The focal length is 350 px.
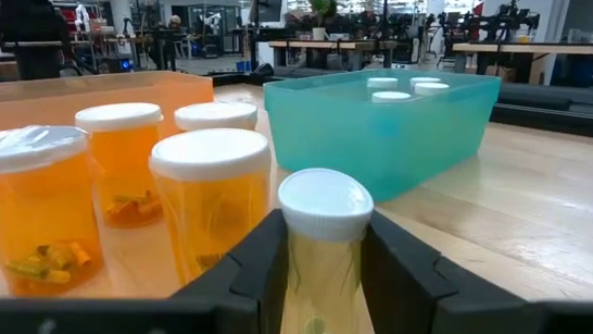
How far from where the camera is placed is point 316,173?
0.112 m

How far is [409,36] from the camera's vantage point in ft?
14.913

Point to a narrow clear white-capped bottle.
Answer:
(324, 251)

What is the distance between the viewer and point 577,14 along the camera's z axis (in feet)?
12.197

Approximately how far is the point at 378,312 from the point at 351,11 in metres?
4.955

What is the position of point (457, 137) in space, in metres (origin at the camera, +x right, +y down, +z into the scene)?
(0.132, -0.024, 0.289)

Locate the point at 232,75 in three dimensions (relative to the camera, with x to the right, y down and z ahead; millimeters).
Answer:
(-149, -213, 818)

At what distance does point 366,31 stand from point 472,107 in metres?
4.615

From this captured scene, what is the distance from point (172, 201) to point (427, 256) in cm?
9.4

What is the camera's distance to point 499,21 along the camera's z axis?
10.603ft

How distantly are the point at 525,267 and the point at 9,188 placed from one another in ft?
0.759

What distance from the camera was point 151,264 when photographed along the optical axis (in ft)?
0.587

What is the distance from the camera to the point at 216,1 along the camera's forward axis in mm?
4261

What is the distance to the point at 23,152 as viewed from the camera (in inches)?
5.30

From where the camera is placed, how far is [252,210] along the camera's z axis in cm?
13.8

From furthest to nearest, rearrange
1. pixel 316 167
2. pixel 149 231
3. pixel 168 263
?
pixel 316 167
pixel 149 231
pixel 168 263

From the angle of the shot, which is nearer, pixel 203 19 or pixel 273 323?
pixel 273 323

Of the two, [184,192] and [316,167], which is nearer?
[184,192]
